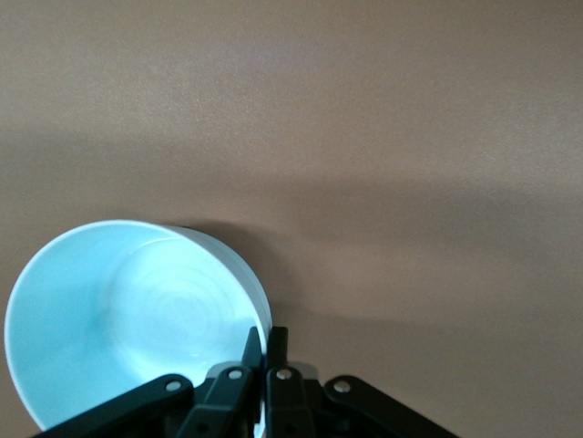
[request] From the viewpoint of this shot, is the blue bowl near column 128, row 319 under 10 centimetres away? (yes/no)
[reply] No
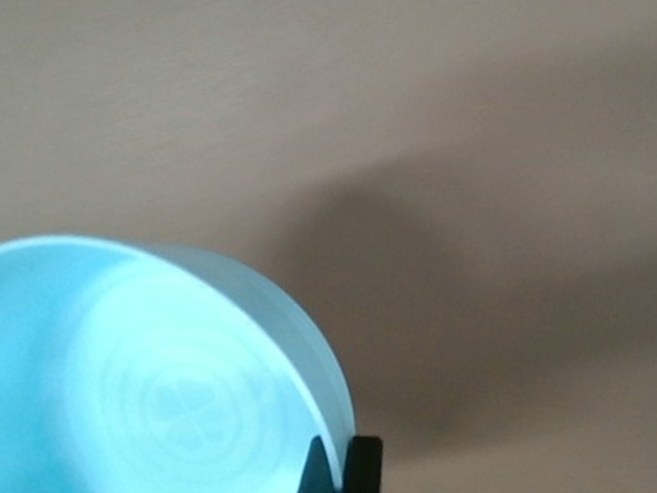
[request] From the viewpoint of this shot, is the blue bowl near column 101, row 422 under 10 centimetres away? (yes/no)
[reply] No
